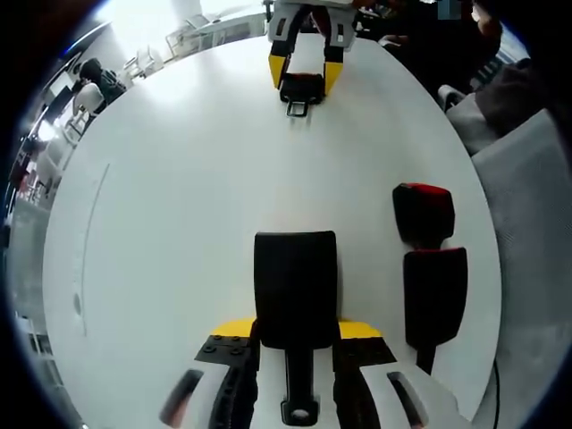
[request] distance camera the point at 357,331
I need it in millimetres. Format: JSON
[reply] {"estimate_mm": 83}
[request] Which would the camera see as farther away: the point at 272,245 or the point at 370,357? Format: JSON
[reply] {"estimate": "point at 272,245"}
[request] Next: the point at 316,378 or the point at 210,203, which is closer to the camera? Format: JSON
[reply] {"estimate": "point at 316,378"}
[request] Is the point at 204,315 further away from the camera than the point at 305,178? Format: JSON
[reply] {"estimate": false}
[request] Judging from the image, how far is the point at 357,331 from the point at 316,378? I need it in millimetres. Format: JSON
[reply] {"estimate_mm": 67}
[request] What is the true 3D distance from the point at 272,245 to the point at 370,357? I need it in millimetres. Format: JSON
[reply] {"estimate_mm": 73}
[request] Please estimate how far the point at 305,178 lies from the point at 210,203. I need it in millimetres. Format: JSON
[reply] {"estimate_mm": 83}
